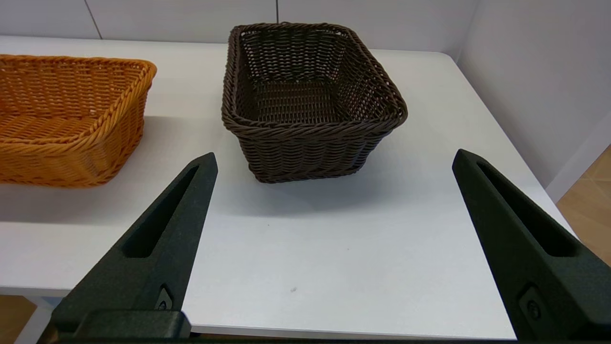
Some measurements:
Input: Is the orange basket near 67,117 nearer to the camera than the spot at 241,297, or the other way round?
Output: spot at 241,297
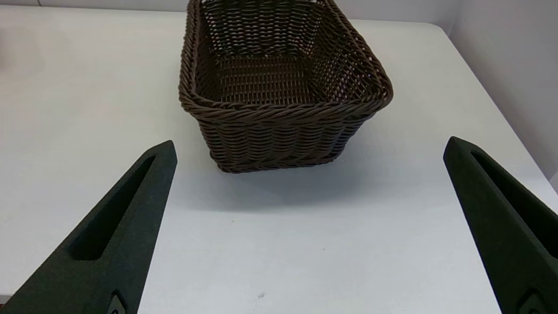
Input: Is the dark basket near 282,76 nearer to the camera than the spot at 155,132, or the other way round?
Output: spot at 155,132
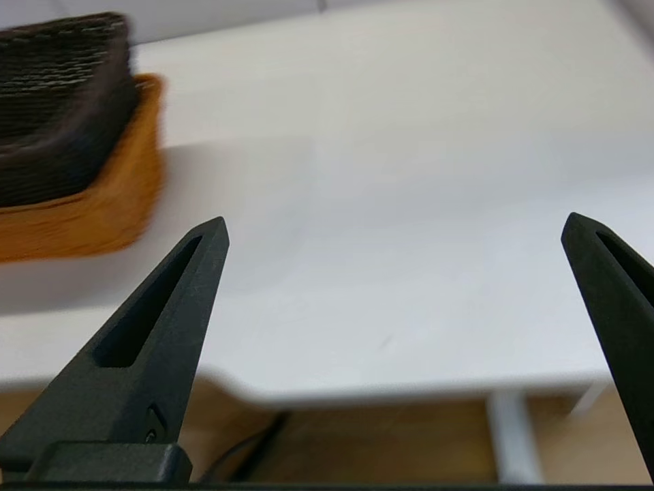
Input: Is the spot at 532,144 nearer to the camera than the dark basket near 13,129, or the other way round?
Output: spot at 532,144
